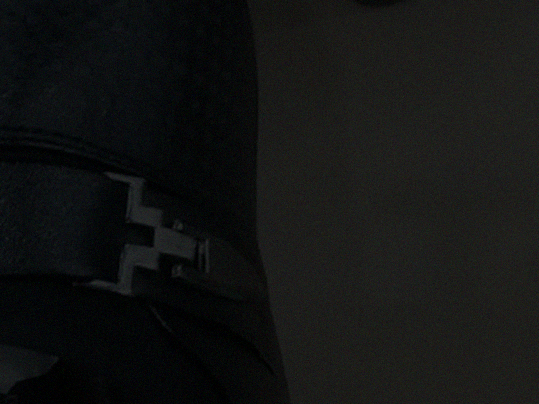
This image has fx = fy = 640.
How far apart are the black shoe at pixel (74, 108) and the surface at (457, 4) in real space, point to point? ~289 mm
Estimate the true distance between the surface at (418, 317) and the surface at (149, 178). ~253 mm
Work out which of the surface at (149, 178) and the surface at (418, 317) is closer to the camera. the surface at (149, 178)
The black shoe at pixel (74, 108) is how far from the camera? ~127 mm
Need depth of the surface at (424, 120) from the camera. ~354 mm
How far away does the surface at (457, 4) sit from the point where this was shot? ~354 mm
